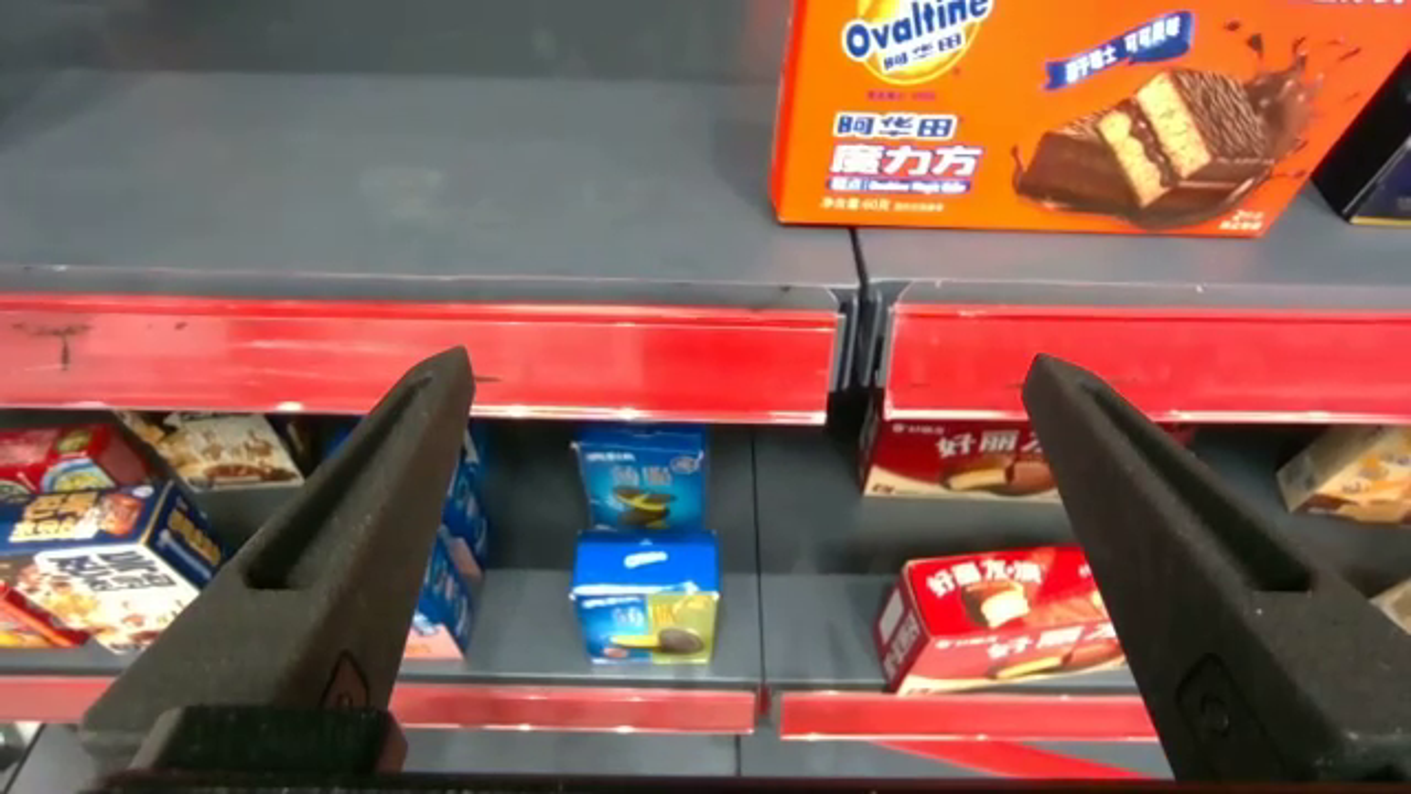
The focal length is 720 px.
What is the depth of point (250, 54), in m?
0.340
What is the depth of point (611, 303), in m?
0.242
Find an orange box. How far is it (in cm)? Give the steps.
Location: (1129, 117)
Endpoints: (779, 117), (1352, 117)
Span in the image = 1352 - 779 = 573 px
True span ≈ 17.4 cm
Depth = focal length · true span / span in the image = 720 · 17.4 / 573 = 21.9 cm
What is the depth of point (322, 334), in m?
0.241
